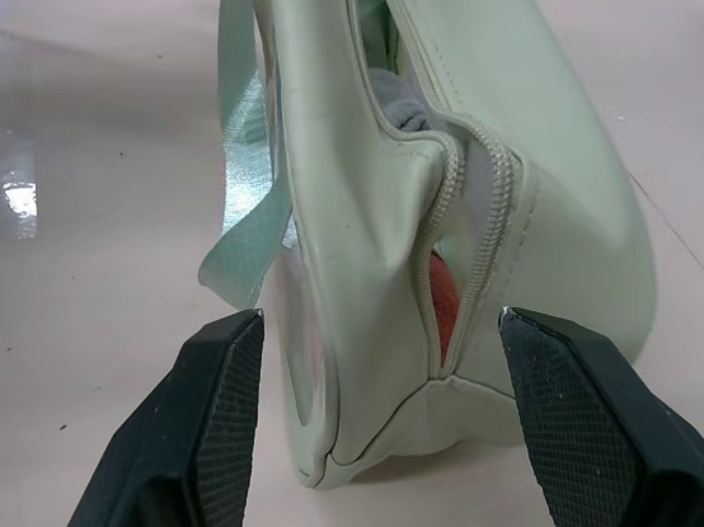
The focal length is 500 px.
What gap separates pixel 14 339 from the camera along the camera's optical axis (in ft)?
0.756

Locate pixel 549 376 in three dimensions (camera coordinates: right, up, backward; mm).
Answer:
(32, -18, -82)

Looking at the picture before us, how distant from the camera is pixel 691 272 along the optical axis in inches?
10.66

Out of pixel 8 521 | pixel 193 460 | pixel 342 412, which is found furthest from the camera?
pixel 8 521

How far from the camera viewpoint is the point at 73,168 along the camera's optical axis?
0.949ft

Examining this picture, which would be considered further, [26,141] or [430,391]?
[26,141]

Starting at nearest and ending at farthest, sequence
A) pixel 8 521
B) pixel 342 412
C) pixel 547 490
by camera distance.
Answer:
pixel 547 490
pixel 342 412
pixel 8 521

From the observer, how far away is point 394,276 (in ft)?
0.337

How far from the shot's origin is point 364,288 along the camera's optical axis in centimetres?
10.2

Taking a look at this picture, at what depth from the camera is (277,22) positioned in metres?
0.126

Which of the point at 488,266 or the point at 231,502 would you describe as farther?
the point at 488,266

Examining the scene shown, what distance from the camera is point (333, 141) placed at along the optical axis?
0.112m

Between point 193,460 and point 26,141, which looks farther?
point 26,141

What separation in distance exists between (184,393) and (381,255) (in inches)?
1.95

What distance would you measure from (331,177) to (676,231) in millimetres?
260

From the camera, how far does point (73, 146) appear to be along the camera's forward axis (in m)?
0.299

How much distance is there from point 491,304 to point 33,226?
10.08 inches

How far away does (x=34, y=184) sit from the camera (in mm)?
281

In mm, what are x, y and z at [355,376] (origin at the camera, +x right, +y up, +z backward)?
(1, -25, -111)

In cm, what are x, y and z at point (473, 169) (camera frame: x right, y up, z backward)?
(2.5, 1.9, -10.3)

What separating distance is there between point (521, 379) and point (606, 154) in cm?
7.3

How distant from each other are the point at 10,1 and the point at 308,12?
1.283 ft

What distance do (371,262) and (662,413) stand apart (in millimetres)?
55
